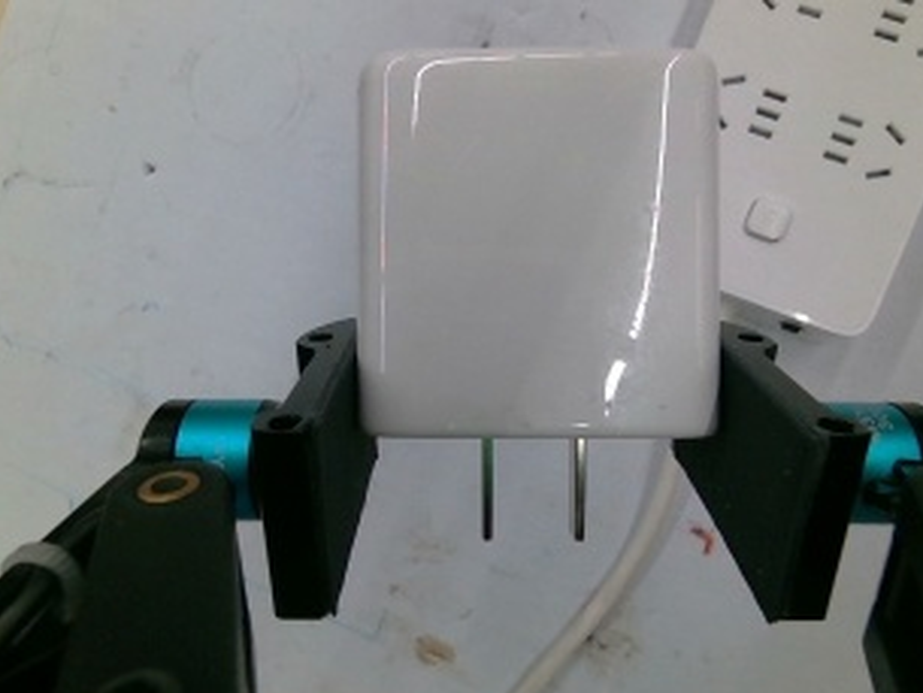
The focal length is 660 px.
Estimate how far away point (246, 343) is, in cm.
27.0
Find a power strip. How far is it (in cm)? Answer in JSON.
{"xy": [867, 83], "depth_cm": 21.1}
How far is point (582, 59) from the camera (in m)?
0.091
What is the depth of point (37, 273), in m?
0.286
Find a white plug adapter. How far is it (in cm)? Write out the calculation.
Location: (537, 325)
Edge pixels: (538, 49), (538, 434)
Apparent size = 434 − 49 = 385 px
True size ≈ 5.5 cm
Depth = focal length × true size ÷ apparent size = 660 × 5.5 ÷ 385 = 9.4 cm
